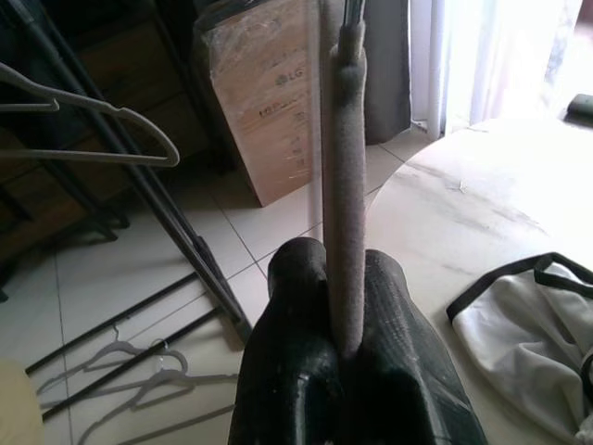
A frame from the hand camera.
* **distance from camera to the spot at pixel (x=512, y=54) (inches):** 30.9
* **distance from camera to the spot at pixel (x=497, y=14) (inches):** 29.4
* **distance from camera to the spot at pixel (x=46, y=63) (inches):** 16.0
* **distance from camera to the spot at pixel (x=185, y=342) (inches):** 34.5
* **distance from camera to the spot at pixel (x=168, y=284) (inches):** 39.4
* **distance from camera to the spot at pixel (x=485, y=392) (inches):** 12.7
